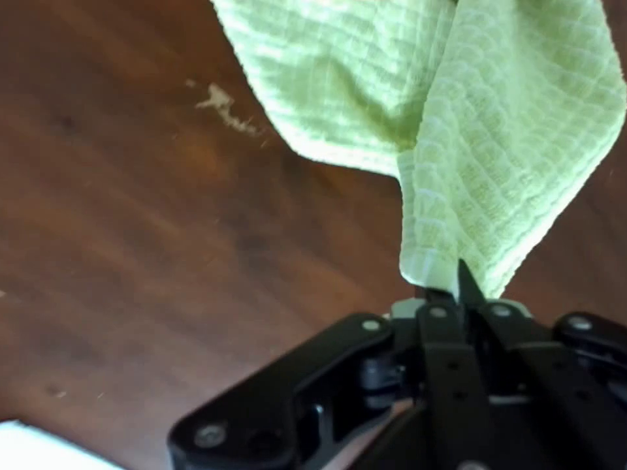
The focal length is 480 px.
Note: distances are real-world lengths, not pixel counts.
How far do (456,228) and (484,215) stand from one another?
1.6 centimetres

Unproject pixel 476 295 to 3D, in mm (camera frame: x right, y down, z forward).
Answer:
(48, 18, 137)

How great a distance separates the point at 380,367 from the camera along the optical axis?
0.119 meters

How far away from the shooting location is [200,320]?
1.101 ft

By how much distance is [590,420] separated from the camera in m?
0.076

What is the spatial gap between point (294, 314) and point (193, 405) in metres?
0.098

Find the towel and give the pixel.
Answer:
[484, 130]

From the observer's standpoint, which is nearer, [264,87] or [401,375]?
[401,375]

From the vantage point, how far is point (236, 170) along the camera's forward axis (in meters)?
0.309

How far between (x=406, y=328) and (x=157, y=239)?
0.736ft

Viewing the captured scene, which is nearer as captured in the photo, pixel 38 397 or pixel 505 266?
pixel 505 266

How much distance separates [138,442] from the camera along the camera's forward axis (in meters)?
0.355

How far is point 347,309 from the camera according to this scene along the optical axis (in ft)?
1.177

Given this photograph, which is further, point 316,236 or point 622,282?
point 622,282

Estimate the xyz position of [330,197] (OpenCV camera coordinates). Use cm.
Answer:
(1.2, -2.6, 32.9)

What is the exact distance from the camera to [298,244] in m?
0.334

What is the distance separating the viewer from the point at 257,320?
34.5 centimetres

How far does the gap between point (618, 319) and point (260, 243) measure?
0.349 metres
